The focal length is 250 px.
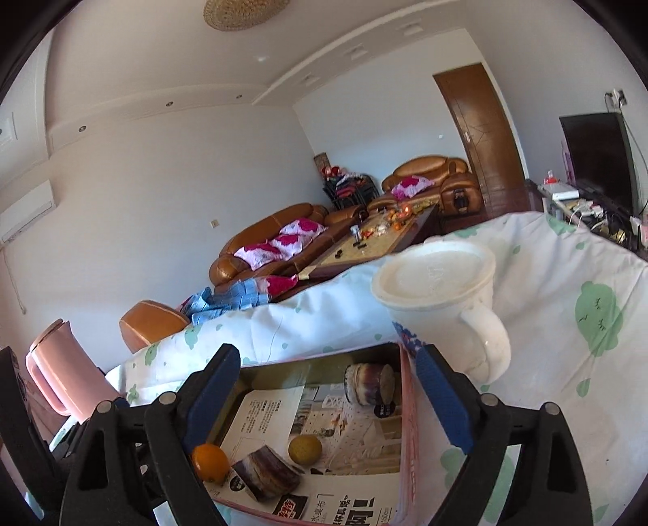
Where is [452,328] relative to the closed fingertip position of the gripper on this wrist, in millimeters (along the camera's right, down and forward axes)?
(81, -4, 16)

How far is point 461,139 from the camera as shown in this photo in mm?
3022

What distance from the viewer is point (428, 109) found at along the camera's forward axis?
301.4 cm

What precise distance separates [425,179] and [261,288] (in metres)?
2.688

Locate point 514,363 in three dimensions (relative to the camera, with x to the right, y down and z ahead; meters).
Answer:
(0.154, 0.070, 0.152)

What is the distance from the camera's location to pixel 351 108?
356.9 centimetres

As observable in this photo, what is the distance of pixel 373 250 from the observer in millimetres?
1533

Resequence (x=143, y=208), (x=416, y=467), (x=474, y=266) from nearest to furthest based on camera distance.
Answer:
(x=416, y=467) < (x=474, y=266) < (x=143, y=208)

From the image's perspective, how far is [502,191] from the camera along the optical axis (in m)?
3.066

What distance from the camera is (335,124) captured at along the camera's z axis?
3.851 metres

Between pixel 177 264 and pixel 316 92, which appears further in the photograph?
pixel 316 92

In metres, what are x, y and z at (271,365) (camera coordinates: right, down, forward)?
(-0.055, 0.087, 0.234)

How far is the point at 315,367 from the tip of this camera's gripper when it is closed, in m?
0.109

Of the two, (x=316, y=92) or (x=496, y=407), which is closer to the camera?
(x=496, y=407)

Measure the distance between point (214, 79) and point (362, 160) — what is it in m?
2.793

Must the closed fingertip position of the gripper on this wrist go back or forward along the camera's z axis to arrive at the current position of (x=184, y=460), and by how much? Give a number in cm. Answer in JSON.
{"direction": "back", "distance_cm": 8.6}

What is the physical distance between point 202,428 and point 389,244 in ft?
5.118

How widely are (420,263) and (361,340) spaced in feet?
0.382

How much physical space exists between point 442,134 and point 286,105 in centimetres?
291.5

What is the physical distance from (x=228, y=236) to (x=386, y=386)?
3067 millimetres

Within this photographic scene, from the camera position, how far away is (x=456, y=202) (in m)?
2.604

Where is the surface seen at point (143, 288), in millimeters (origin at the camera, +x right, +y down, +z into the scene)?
(-1875, 97, 2040)

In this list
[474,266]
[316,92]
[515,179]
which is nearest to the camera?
[474,266]

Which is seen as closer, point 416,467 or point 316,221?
point 416,467

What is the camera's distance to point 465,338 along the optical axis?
0.149 m

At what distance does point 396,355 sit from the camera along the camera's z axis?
19.7cm

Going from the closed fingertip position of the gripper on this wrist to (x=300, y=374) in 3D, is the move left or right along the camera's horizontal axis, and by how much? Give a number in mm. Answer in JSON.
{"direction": "left", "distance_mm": 27}
